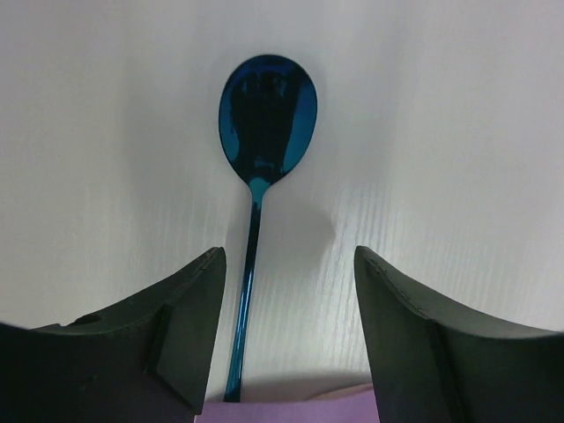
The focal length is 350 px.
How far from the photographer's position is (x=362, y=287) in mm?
130

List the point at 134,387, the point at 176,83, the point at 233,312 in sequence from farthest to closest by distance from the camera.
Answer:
the point at 233,312, the point at 176,83, the point at 134,387

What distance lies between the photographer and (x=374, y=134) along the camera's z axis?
0.507 feet

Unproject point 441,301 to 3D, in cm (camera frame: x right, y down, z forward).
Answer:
(3.9, 2.3, 8.7)

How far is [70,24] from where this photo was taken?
0.131 metres

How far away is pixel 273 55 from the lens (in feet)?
0.466

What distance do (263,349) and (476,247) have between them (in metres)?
0.118

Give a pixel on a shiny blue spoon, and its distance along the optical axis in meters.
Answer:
[267, 115], 0.144 meters

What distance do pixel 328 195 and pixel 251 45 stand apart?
0.071 meters

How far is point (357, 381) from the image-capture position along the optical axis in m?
0.178

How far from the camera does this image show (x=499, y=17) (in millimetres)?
152

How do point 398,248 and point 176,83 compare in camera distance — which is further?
point 398,248

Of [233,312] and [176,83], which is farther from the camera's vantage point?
[233,312]

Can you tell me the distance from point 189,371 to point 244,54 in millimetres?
119

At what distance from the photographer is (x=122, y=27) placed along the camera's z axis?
0.134 metres

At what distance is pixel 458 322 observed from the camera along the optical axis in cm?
7.1

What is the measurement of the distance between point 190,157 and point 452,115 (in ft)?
0.393

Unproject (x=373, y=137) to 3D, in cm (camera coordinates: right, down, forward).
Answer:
(3.9, -3.4, 15.5)
